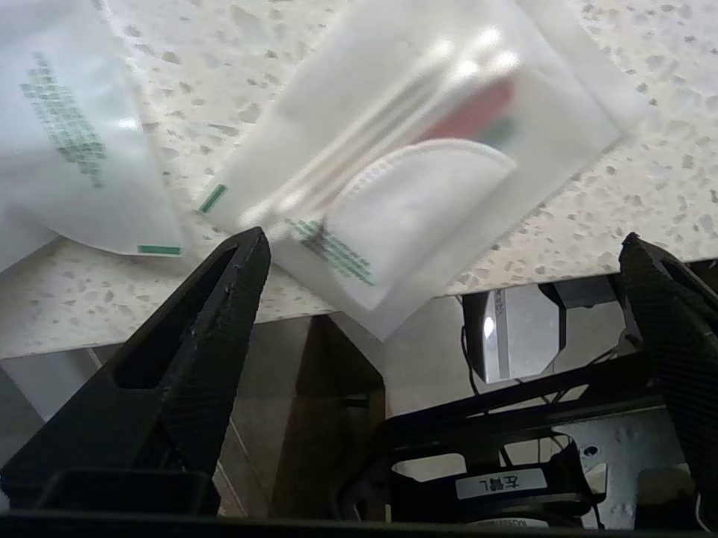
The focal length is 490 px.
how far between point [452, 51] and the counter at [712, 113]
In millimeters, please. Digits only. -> 69
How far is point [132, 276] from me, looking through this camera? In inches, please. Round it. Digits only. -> 6
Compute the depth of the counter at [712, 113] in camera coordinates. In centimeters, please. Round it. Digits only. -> 12
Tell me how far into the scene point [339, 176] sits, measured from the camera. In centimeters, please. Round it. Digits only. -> 13
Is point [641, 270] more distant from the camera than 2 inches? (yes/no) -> yes
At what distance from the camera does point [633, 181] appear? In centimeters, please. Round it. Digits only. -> 13
